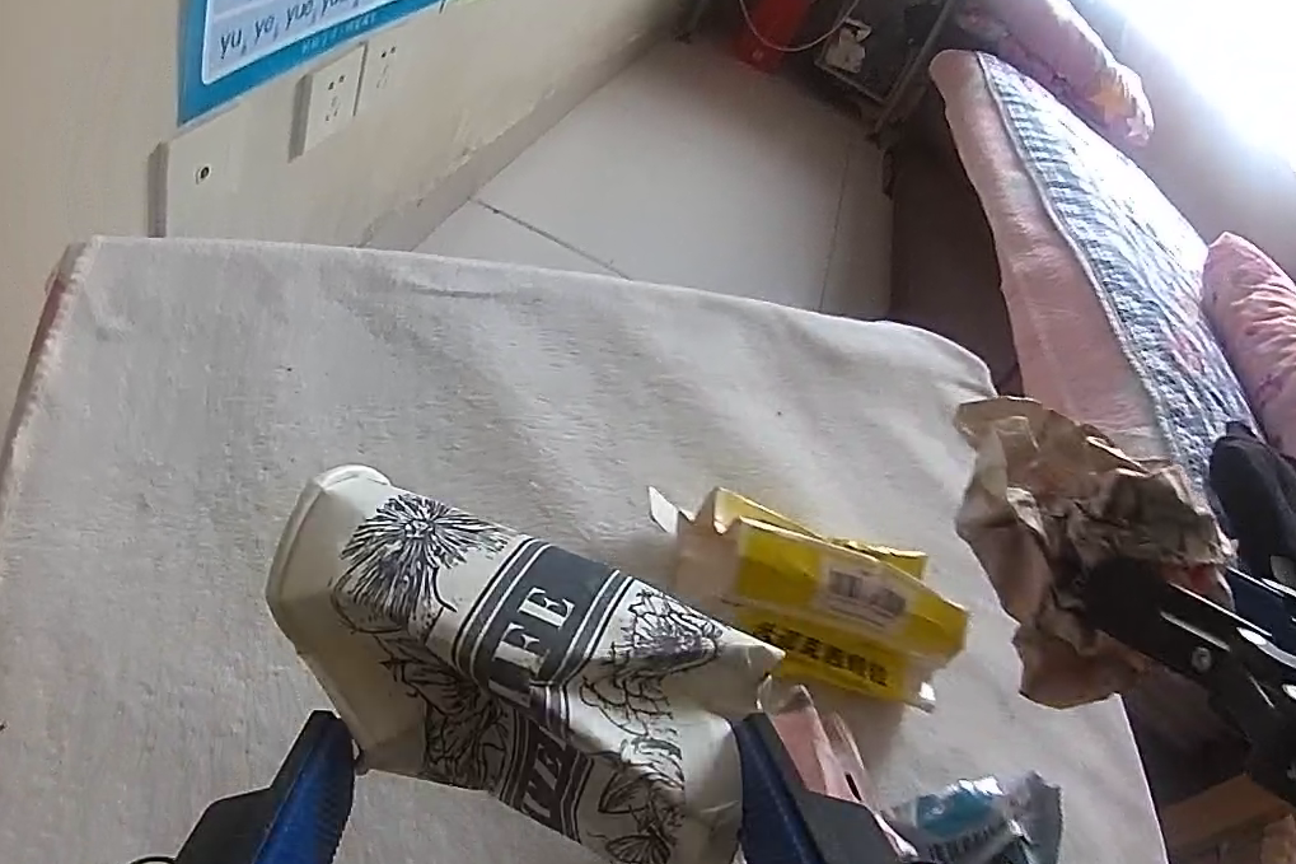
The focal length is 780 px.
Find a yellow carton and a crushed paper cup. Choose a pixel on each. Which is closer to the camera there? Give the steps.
Yellow carton: pixel (833, 611), depth ≈ 26.9 cm
Crushed paper cup: pixel (515, 675), depth ≈ 10.4 cm
Comparison: 10.4 < 26.9
Answer: crushed paper cup
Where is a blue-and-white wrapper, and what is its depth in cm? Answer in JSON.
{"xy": [973, 815], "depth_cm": 24.6}
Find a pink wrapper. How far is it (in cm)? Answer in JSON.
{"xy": [820, 751], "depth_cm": 22.9}
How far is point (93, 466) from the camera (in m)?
0.246
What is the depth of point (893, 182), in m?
1.667
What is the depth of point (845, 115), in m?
1.973
